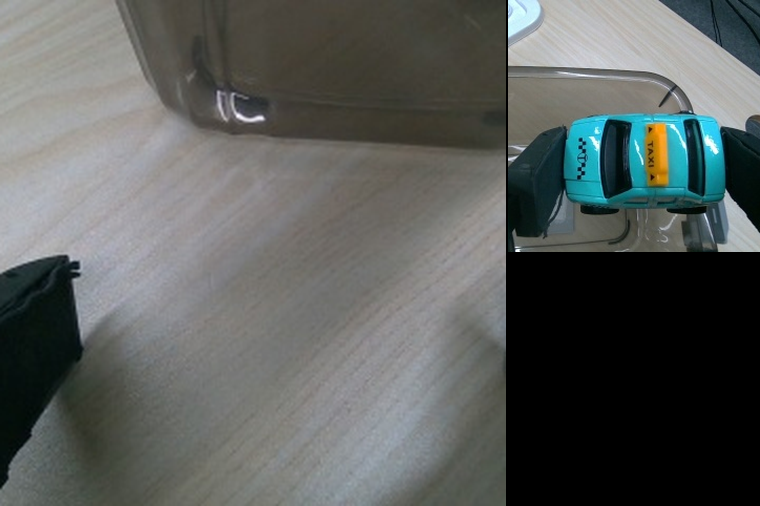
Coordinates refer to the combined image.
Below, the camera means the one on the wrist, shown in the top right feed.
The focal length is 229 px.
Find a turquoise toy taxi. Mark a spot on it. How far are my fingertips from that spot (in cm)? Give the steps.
Where the fingertips would meet: at (640, 139), depth ≈ 11.2 cm
Turquoise toy taxi: at (644, 157), depth ≈ 7.5 cm
Forward = object depth − fingertip depth = 7.5 − 11.2 = -3.7 cm
Right of the fingertips ≈ -0.2 cm
Down from the fingertips ≈ 0.4 cm
Total distance = √(forward² + right² + down²) = √((-3.7)² + (-0.2)² + 0.4²) = 3.7 cm
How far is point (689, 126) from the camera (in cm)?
8.0
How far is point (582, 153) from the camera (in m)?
0.08
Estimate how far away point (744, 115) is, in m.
0.34
